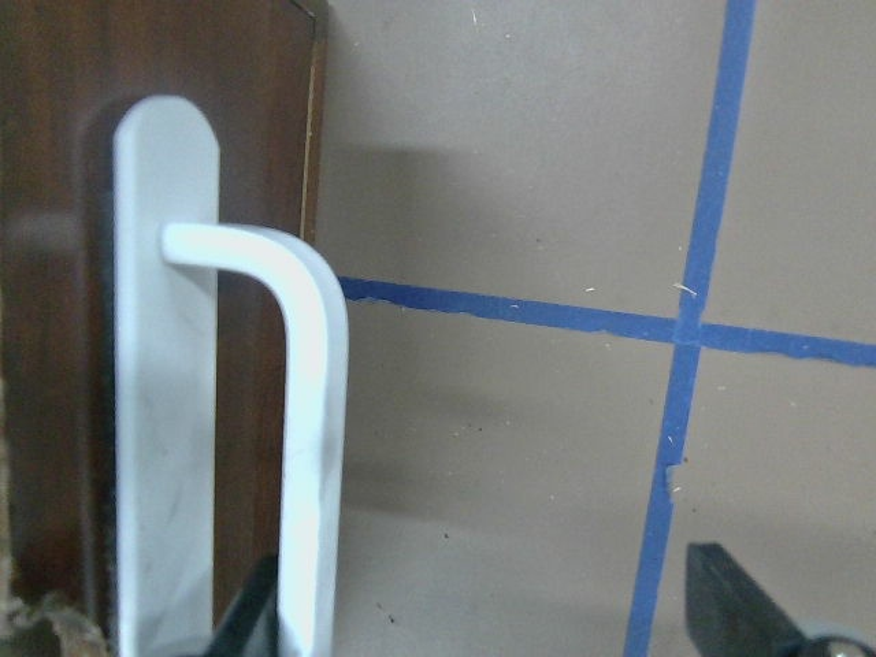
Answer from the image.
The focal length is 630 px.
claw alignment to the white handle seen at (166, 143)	0.071 m left; 0.101 m up.
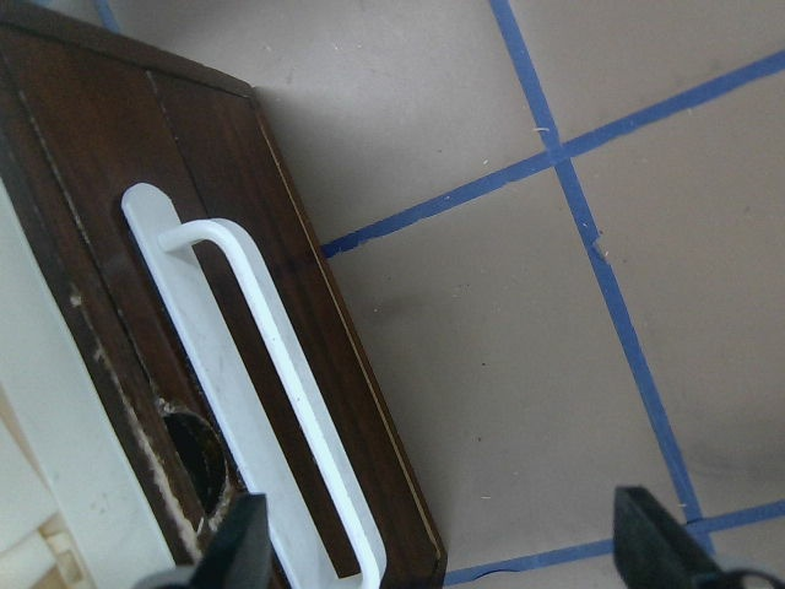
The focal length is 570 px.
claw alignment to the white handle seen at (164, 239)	0.099 m left; 0.074 m up.
